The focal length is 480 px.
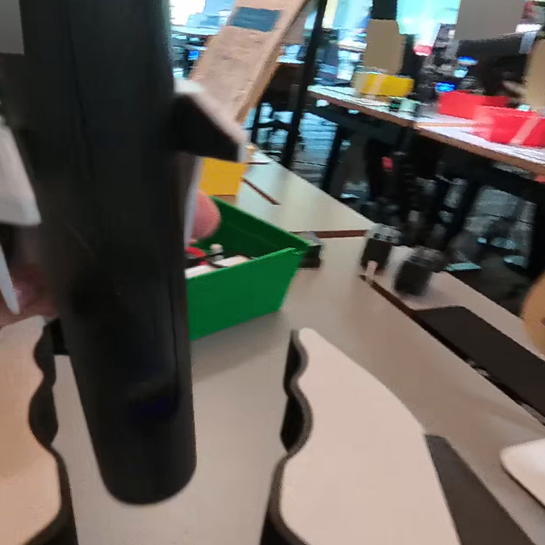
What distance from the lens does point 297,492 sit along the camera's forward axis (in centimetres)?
7.6

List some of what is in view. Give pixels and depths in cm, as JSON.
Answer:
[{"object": "yellow bin", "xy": [220, 175], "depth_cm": 109.7}, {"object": "green bin", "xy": [244, 284], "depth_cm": 60.7}]

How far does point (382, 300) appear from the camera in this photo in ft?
2.617

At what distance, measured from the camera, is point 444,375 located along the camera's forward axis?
2.098 ft

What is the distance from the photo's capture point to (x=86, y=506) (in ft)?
1.141

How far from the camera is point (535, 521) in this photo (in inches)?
17.76

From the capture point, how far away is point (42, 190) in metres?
0.119

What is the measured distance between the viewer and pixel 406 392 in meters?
0.591

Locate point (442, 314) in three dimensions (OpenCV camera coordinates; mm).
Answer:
(239, 75, 788)

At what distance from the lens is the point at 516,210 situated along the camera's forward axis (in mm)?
2610
